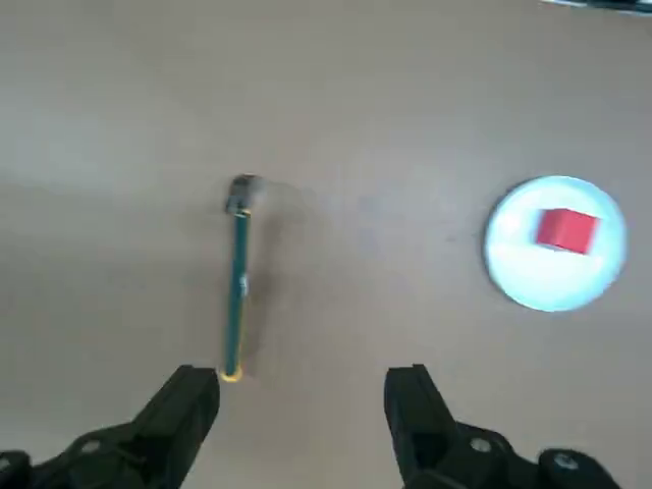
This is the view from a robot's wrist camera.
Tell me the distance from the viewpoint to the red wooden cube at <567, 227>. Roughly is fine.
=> 500 mm
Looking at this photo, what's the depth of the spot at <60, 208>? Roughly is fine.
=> 550 mm
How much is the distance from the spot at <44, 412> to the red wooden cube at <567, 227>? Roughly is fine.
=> 781 mm
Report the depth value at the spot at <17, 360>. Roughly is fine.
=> 573 mm
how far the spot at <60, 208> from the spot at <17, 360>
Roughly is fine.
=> 235 mm
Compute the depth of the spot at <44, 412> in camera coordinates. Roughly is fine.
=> 581 mm
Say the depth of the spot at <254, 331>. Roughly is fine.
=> 564 mm
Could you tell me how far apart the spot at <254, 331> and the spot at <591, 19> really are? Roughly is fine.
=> 622 mm
